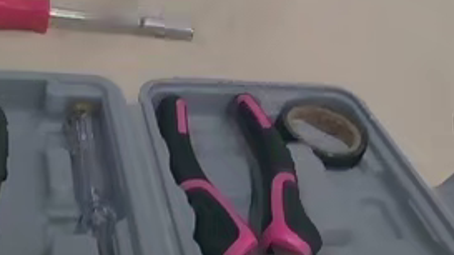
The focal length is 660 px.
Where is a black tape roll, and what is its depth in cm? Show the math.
Position in the image: (321, 125)
Edge pixels: (288, 104), (363, 156)
Size in the image = sqrt((363 - 288)^2 + (156 - 104)^2) = 91 px
True size ≈ 4.4 cm
Depth = focal length * true size / size in the image = 660 * 4.4 / 91 = 31.9 cm
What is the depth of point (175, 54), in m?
0.37
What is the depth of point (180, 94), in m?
0.31
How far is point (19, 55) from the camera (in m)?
0.34
